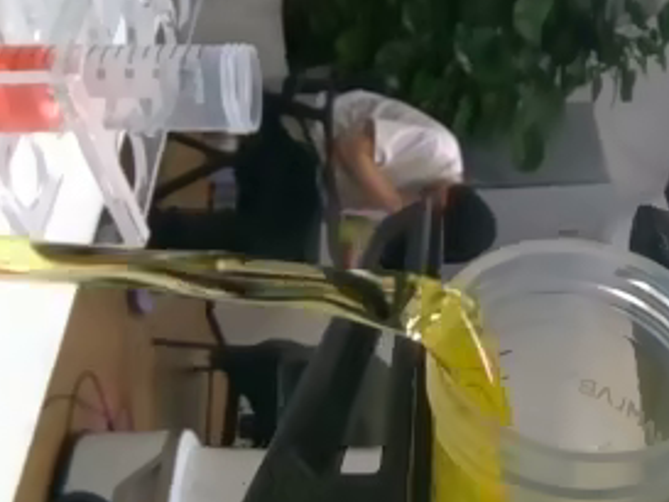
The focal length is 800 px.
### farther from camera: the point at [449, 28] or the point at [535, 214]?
the point at [535, 214]

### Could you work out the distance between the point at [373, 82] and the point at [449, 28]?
0.32m

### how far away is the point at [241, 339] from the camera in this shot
Depth: 3.32m.

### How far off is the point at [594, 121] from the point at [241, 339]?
approx 1.80m

